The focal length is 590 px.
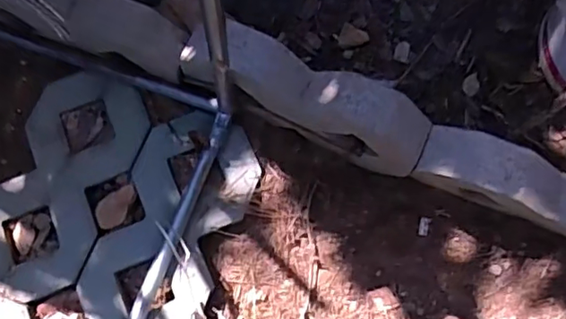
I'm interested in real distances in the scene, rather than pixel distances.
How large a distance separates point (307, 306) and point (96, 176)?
0.393m

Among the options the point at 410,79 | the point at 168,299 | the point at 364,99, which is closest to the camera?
the point at 364,99

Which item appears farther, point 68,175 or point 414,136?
point 68,175

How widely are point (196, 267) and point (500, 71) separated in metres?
0.595

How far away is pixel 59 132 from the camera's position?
3.096 feet

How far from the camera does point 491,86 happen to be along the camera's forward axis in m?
0.983

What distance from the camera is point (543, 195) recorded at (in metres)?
0.820

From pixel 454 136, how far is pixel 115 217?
0.521 metres

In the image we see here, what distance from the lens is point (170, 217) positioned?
893 millimetres

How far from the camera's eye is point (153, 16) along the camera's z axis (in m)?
0.888

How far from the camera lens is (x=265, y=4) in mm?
1019

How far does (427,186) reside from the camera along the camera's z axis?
951 millimetres

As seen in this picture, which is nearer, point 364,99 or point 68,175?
point 364,99

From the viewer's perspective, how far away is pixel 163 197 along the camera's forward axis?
91.2cm

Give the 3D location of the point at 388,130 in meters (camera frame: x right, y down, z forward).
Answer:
(0.146, -0.040, 0.815)

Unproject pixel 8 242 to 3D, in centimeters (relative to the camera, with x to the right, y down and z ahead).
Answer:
(-41.9, 12.6, 89.7)

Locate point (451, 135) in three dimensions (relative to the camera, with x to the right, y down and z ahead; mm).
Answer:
(237, -33, 826)

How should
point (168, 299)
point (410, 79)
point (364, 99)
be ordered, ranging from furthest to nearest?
point (410, 79) > point (168, 299) > point (364, 99)

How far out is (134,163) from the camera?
0.936 metres

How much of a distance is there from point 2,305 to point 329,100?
22.28 inches

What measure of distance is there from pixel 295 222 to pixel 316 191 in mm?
61

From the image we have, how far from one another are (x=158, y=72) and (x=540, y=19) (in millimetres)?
650
